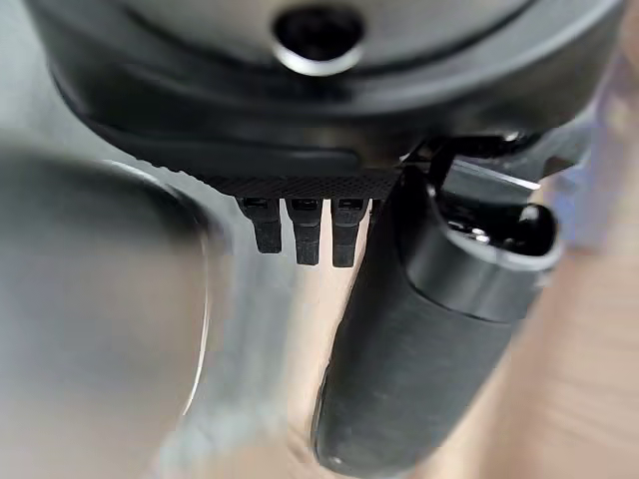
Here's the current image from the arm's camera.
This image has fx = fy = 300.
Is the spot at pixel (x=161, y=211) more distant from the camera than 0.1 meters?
Yes

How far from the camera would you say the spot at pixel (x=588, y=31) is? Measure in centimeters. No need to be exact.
Approximately 4 centimeters

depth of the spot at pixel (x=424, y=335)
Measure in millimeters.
Approximately 60 millimeters

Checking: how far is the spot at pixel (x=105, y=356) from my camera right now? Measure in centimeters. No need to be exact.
Approximately 10 centimeters

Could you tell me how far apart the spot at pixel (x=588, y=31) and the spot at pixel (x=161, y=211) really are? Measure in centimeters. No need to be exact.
Approximately 18 centimeters

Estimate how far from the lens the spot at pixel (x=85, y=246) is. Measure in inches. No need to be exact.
Approximately 4 inches

